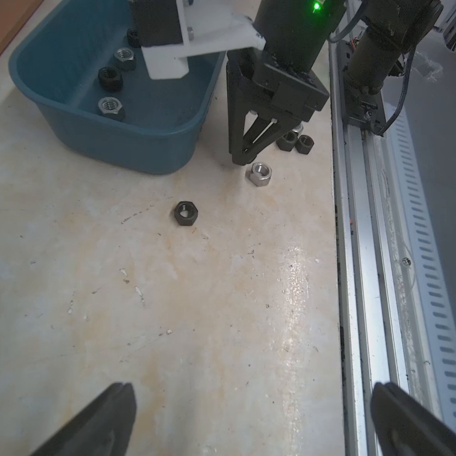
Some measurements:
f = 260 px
### What's the approach distance from the fingertips to the silver nut at column 259, row 173?
(A) 11.0cm
(B) 23.7cm
(C) 108.7cm
(D) 50.7cm
B

### remaining end effector advance to the black nut at column 185, row 213?
(A) 12.1cm
(B) 8.2cm
(C) 5.5cm
(D) 18.0cm
D

### The black nut at column 185, row 213 sits on which side of the fingers, left or right?
(A) right
(B) left
B

### What's the sideways correction so the jaws line up with the silver nut at column 259, row 173? Answer in cm.
Right by 1.7cm

### how much distance between gripper fingers and the storage box at column 122, row 143
(A) 22.4cm
(B) 35.8cm
A

### I want to point straight at the silver nut at column 259, row 173. In my camera view, up or down?
(A) down
(B) up
B

